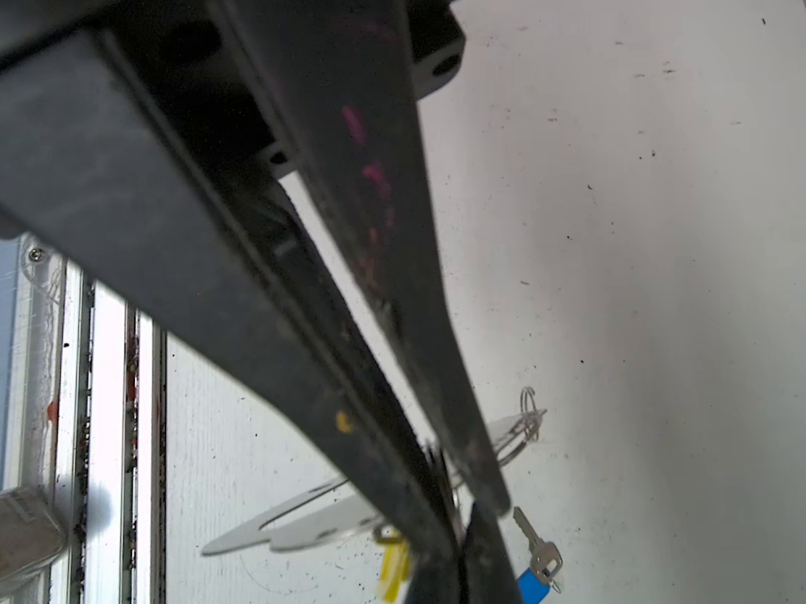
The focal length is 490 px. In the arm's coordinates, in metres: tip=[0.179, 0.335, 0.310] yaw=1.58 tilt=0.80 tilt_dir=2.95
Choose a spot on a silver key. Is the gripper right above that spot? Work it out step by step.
Silver key: pixel (545, 565)
Where the gripper would land: (382, 450)
Offset right in the picture ≈ 0.126 m
Offset up in the picture ≈ -0.080 m
Picture right, in the arm's axes = (cos(yaw), sin(yaw)) = (cos(1.58), sin(1.58)) = (-0.009, 1.000)
Picture up, in the arm's axes = (-sin(yaw), cos(yaw)) = (-1.000, -0.009)
Move = offset right × picture right + offset up × picture up = 0.126 × (-0.009, 1.000) + (-0.080) × (-1.000, -0.009) = (0.079, 0.127) m
Target = tip + move = (0.179, 0.335) + (0.079, 0.127) = (0.258, 0.462) m
Distance to move = √(0.079² + 0.127²) = 0.150 m
Lined up (within 0.02 m)? 0.150 ≥ 0.02, so no
